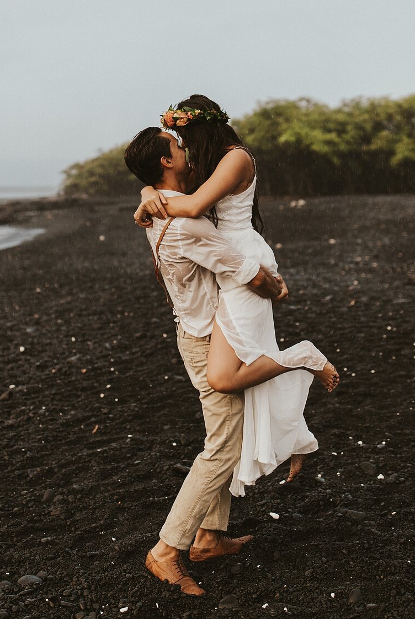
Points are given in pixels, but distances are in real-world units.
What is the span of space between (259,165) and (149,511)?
27.4 m

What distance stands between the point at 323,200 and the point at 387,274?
1285 centimetres

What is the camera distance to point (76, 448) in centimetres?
522

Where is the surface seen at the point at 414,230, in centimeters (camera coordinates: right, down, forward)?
(491, -187, 1506)

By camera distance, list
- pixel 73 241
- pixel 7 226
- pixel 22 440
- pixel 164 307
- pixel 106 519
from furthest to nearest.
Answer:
pixel 7 226 → pixel 73 241 → pixel 164 307 → pixel 22 440 → pixel 106 519

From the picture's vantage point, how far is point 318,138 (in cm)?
2967

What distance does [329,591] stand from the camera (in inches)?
133

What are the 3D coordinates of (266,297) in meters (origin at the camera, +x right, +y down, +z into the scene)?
(0.30, -0.06, 3.27)

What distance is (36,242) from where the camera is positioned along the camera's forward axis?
64.9 feet

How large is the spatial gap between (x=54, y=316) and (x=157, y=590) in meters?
6.67

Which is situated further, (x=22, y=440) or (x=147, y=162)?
(x=22, y=440)

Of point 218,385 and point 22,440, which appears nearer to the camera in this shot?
point 218,385

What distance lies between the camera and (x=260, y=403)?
3248 millimetres

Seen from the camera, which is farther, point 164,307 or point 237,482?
point 164,307

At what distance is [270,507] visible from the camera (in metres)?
4.21

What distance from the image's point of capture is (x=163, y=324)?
28.0 ft

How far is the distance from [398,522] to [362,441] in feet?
3.65

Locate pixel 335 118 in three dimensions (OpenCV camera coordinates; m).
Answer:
(6.24, -9.36, 30.91)

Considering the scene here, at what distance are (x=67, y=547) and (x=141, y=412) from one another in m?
1.98

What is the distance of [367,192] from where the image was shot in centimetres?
2979

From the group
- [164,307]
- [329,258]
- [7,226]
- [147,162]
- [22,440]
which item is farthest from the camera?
[7,226]

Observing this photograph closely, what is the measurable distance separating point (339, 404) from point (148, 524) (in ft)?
7.72

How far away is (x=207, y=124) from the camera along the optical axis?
118 inches
